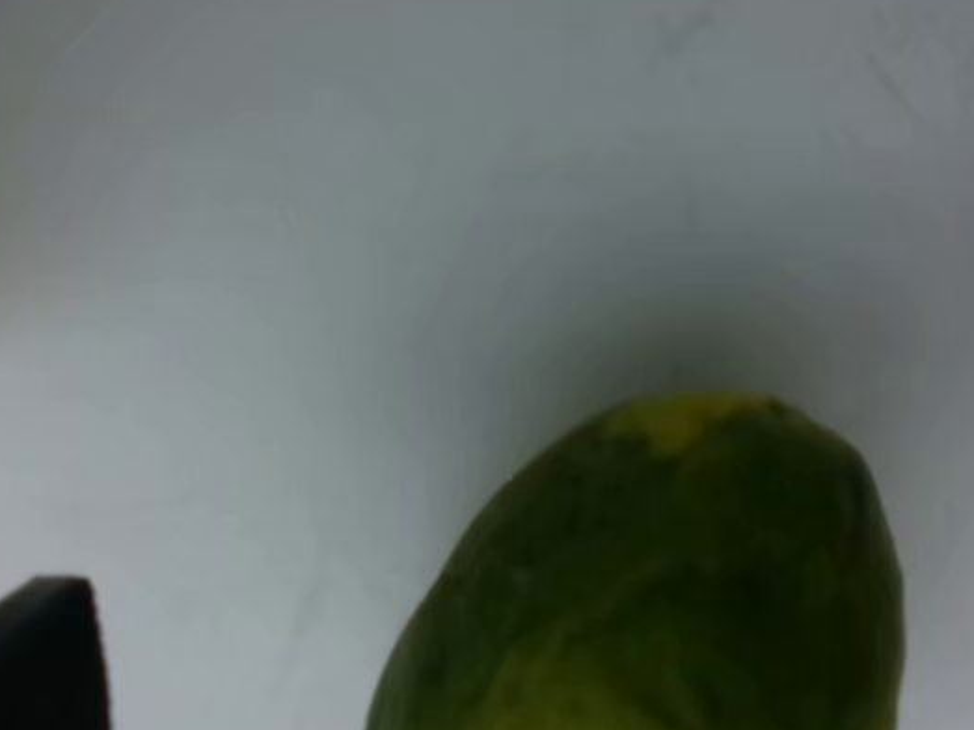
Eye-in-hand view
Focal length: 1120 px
1. Give me the fingertip distance to the green fruit.
around 2.0 cm
